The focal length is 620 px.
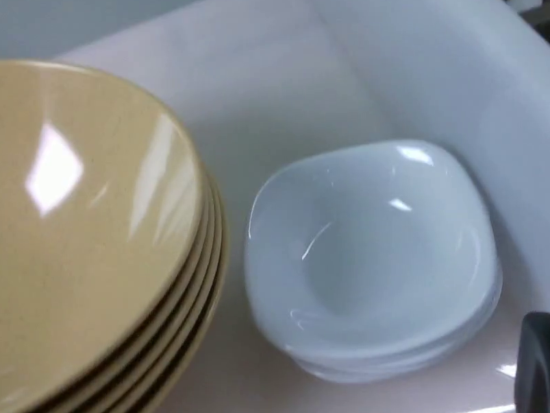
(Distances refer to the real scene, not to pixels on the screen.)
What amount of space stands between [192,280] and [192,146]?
0.065 meters

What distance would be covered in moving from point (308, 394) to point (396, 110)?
7.57 inches

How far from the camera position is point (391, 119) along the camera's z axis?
0.428 meters

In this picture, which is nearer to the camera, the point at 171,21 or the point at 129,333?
the point at 129,333

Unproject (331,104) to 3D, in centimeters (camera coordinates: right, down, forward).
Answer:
(4.2, -7.5, 45.5)

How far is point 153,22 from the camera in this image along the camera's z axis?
0.553m

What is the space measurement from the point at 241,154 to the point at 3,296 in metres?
0.180

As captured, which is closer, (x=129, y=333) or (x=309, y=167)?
(x=129, y=333)

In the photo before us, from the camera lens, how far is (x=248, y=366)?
35.6 centimetres

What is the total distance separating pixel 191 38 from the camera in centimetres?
53.3

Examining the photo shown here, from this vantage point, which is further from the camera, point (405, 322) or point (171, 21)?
point (171, 21)

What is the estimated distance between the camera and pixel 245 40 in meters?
0.515

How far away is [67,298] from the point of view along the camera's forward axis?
0.333 m

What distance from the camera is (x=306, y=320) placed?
314mm

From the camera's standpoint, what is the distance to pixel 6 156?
35.1 cm

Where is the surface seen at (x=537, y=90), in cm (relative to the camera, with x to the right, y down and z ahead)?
(10.3, -4.6, 23.4)

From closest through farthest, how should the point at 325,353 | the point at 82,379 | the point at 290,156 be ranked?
1. the point at 82,379
2. the point at 325,353
3. the point at 290,156

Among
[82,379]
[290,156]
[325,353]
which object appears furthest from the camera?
[290,156]

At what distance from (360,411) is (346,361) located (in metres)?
0.051

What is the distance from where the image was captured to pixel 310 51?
489 millimetres

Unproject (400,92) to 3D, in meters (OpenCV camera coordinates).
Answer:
(0.079, -0.072, 0.387)

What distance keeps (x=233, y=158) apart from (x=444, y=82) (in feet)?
0.593

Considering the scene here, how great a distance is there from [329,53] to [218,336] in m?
0.239
